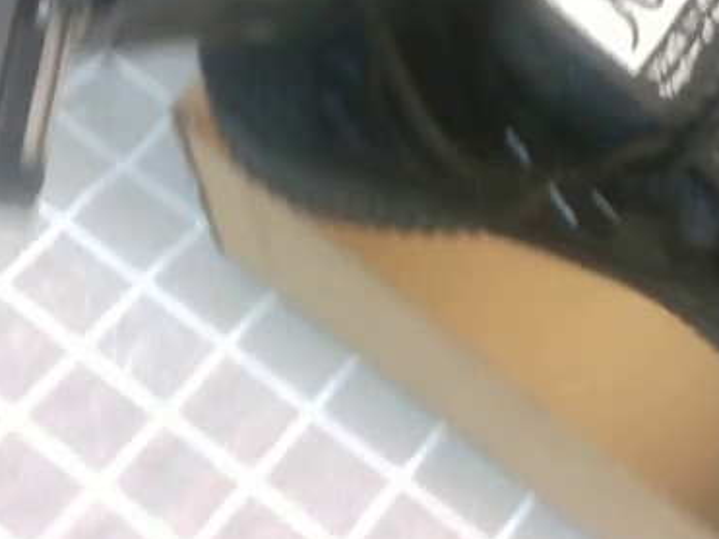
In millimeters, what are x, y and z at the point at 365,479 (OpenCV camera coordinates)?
(3, 88, 487)

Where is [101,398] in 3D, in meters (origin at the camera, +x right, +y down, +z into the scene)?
(-0.108, 0.054, 0.503)

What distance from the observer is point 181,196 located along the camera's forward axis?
53.6 centimetres

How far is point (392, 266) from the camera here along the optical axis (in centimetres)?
52.1

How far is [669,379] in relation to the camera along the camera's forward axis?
1.638ft

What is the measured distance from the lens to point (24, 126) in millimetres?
224

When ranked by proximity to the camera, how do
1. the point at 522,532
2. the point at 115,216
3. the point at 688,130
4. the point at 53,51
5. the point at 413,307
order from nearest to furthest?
the point at 53,51
the point at 688,130
the point at 413,307
the point at 522,532
the point at 115,216

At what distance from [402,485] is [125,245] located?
163mm

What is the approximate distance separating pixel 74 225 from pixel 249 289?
0.08 m

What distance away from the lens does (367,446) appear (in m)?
0.49

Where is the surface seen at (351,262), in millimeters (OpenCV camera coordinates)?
(-3, -2, 397)

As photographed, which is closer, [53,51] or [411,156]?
[53,51]

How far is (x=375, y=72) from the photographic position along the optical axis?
0.28 metres

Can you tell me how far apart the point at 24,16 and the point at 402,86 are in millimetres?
92

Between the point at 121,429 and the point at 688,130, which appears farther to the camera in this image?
the point at 121,429

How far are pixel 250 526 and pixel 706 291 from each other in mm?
272

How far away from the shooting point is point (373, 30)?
10.71 inches

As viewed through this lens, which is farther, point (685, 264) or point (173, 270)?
point (173, 270)

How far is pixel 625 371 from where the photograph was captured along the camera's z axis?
1.643 ft

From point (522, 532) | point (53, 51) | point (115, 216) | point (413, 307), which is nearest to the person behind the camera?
point (53, 51)

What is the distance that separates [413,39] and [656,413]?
0.894ft

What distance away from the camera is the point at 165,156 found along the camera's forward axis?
544mm
